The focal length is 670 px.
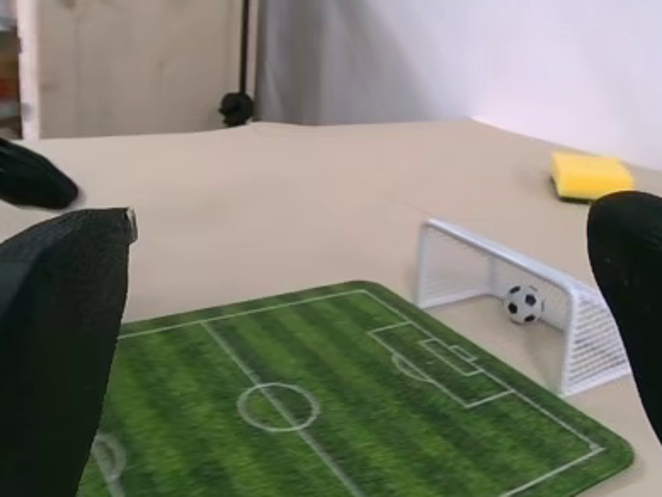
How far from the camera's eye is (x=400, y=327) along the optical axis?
14.75 inches

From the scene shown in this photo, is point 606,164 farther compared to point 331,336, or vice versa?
point 606,164

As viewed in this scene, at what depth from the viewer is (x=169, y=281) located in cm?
41.3

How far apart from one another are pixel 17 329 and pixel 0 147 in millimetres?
308

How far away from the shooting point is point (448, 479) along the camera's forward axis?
0.855 feet

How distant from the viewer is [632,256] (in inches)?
3.46

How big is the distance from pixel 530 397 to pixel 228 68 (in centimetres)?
113.0

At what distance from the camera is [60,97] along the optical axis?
1175 mm

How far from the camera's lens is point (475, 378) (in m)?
0.329

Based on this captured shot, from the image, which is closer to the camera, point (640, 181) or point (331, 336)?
point (331, 336)

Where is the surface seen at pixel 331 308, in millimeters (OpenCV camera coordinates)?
(0, 34, 390)

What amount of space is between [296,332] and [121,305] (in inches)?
10.41

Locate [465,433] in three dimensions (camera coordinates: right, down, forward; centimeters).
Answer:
(5.7, 7.7, 28.8)

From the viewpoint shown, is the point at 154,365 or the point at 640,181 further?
the point at 640,181

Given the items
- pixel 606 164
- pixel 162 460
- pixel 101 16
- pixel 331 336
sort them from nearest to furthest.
pixel 162 460, pixel 331 336, pixel 606 164, pixel 101 16

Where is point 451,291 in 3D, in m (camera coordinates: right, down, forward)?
(0.075, 0.026, 0.419)

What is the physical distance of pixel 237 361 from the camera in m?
0.331

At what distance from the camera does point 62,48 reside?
3.743 ft

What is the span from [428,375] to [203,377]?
4.20 inches

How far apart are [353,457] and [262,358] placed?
8.3cm

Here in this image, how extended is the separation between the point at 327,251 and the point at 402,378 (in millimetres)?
168

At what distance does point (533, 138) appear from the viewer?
0.963 meters

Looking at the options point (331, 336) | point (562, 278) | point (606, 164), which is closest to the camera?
point (562, 278)
